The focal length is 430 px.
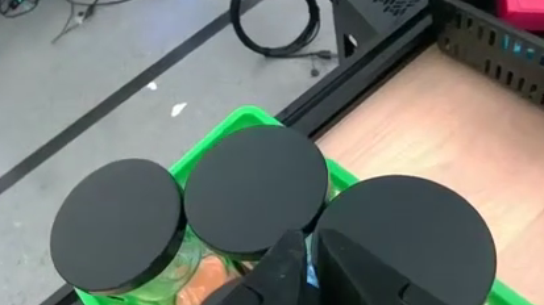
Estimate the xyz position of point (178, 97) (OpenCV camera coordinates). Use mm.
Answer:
(-320, -185, 1466)

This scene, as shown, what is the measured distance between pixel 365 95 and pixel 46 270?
1.24 meters

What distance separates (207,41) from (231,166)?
5.016ft

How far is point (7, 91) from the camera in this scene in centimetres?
169.6

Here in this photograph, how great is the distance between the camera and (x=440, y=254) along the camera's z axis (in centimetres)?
10.2

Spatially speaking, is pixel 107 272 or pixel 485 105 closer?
pixel 107 272

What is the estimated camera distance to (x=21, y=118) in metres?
1.59

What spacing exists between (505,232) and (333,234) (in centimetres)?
14.4

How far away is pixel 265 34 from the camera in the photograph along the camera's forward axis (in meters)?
1.51

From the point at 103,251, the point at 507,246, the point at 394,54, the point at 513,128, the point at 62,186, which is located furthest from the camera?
the point at 62,186

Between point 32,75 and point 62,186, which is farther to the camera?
point 32,75

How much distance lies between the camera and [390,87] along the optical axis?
0.27 meters

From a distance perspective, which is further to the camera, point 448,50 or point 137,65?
point 137,65

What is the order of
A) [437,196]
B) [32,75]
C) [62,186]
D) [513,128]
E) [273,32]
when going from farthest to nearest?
[32,75] → [273,32] → [62,186] → [513,128] → [437,196]

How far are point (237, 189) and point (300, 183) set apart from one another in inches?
0.76

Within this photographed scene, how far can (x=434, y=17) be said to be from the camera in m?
0.25

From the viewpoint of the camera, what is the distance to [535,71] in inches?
8.48

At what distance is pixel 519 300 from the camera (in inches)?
5.36

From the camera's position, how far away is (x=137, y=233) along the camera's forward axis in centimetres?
13.2

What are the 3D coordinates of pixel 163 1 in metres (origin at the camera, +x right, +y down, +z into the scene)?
(-0.447, -0.622, 1.784)

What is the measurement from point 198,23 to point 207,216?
163.8 cm

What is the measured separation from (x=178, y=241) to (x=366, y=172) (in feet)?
0.44

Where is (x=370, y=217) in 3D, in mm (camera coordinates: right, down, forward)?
(26, 17, 112)
